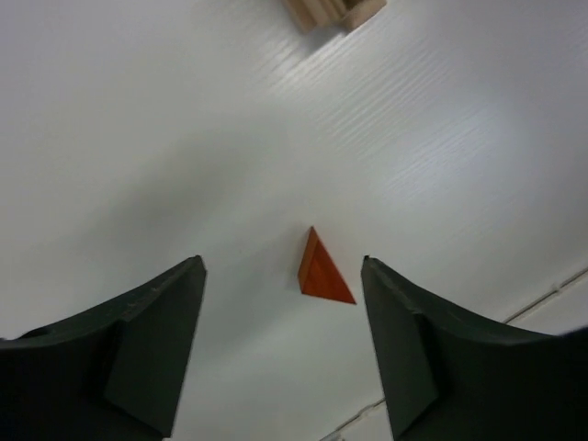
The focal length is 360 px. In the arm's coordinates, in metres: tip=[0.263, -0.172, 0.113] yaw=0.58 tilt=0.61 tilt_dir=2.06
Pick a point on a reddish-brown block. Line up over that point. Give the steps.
Reddish-brown block: at (322, 280)
Going straight down, the gripper lands at: (277, 207)
Error right in the image ≈ 0.030 m
Error up in the image ≈ -0.047 m
Image right, in the arm's axes = (cos(yaw), sin(yaw)) = (cos(0.58), sin(0.58)) = (0.836, 0.548)
Image up, in the arm's axes = (-sin(yaw), cos(yaw)) = (-0.548, 0.836)
Move = error right * image right + error up * image up = 0.030 * (0.836, 0.548) + (-0.047) * (-0.548, 0.836) = (0.051, -0.023) m
Target = tip + move = (0.263, -0.172) + (0.051, -0.023) = (0.314, -0.195) m
Distance to move = sqrt(0.051^2 + (-0.023)^2) = 0.056 m
Lined up before moving (within 0.02 m)? 0.056 >= 0.02, so no
